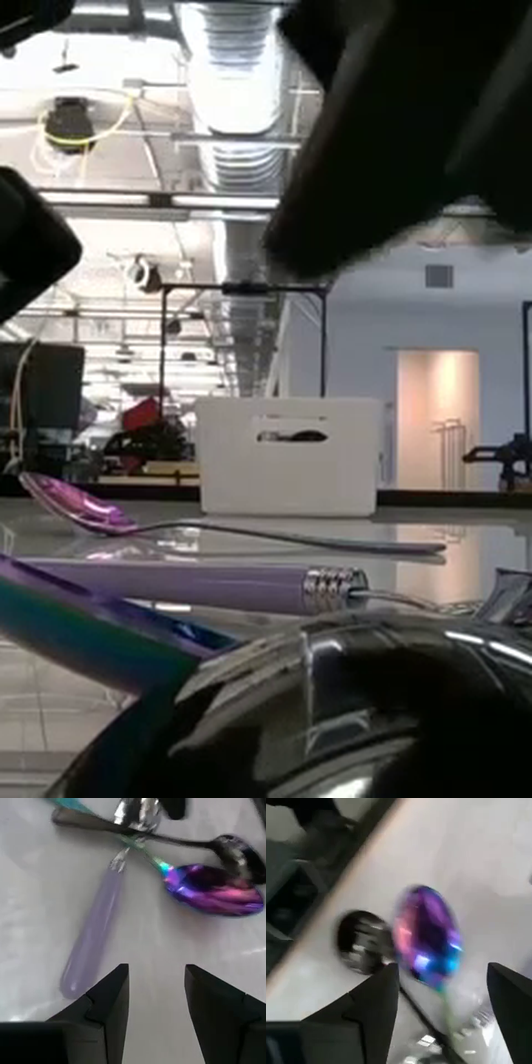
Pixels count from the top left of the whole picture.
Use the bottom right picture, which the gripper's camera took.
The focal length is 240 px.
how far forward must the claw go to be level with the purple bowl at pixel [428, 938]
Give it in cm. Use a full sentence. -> Counting only the direction the gripper points, the purple bowl at pixel [428, 938] is ahead of the jaw tips by 1.7cm.
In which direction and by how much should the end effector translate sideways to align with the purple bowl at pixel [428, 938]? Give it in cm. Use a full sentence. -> The off-center distance of the purple bowl at pixel [428, 938] from the gripper centerline is 0.7cm left.
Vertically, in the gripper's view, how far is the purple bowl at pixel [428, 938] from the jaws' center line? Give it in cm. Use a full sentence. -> In the wrist camera image, the vertical offset of the purple bowl at pixel [428, 938] from the gripper's pointing line is 1.0cm up.
